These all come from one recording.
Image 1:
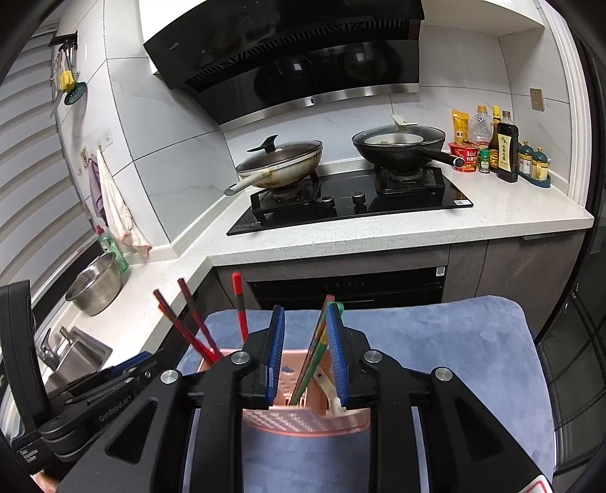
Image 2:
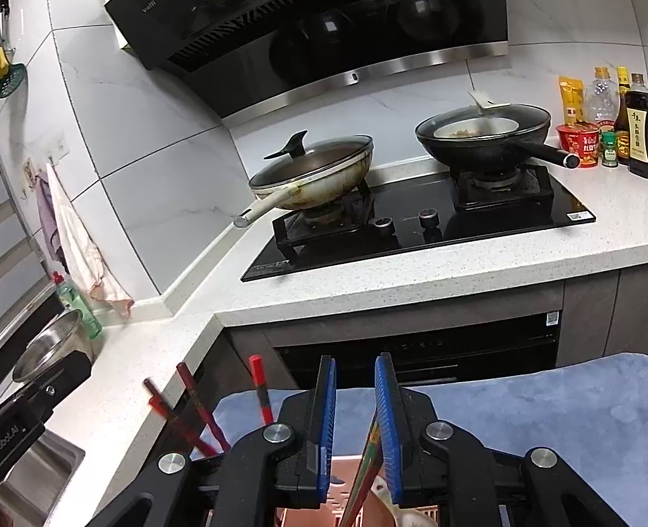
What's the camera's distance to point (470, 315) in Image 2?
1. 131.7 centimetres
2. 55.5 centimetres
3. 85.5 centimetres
2
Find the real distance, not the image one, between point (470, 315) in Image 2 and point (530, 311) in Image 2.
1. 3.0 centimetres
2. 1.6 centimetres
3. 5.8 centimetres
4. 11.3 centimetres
4
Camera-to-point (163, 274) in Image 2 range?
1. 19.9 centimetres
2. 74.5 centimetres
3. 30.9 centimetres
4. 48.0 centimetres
2
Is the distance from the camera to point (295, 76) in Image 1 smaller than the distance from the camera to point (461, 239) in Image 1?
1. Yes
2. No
2
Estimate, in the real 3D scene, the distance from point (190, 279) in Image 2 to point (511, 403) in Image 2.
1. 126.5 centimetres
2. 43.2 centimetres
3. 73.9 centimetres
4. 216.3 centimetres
3
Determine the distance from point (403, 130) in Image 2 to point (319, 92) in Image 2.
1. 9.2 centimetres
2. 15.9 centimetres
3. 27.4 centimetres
3
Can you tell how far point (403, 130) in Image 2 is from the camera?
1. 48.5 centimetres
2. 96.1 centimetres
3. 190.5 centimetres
2
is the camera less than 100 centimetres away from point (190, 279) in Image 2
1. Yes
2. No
1
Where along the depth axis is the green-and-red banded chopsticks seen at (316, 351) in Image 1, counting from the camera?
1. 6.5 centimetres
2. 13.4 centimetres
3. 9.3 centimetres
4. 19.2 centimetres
4
